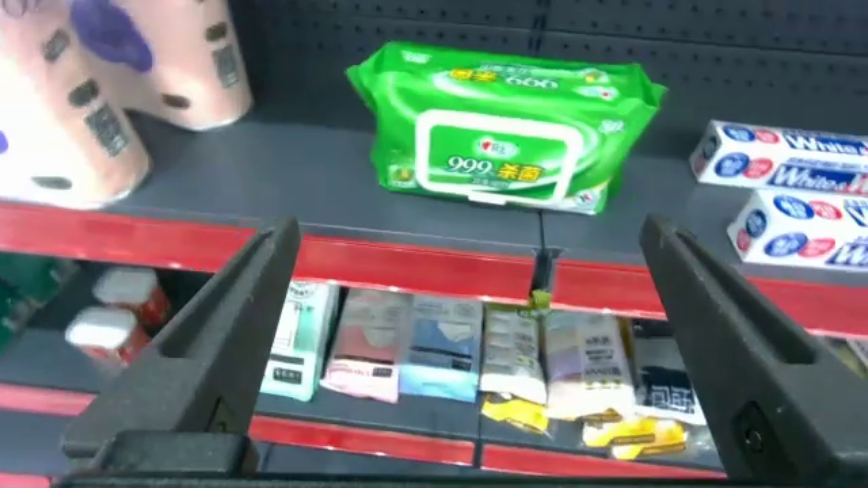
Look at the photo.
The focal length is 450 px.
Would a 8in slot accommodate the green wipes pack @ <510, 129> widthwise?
yes
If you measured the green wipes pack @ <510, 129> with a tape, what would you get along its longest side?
around 0.179m
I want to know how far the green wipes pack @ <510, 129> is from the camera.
around 0.303m
